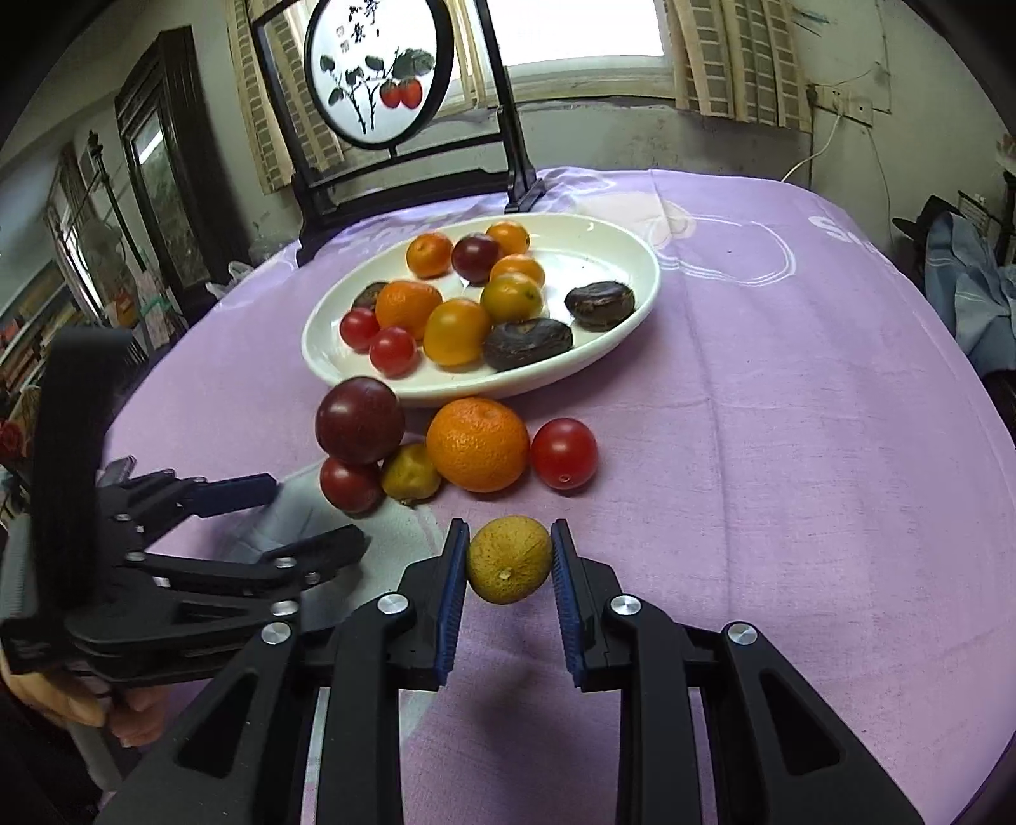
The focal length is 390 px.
Prompt: narrower than 99 millimetres, the orange at x=477, y=442?
Response: Yes

Prompt: What's the z-distance of the cloth at x=809, y=459 from the camera?
Response: 145 millimetres

Prompt: Would the red tomato at x=562, y=454 make it through a 59 millimetres-wide passage?
Response: Yes

Prompt: Seen from the camera, which is farther off, the red tomato at x=562, y=454 or the yellow-green fruit at x=509, y=554?
Response: The red tomato

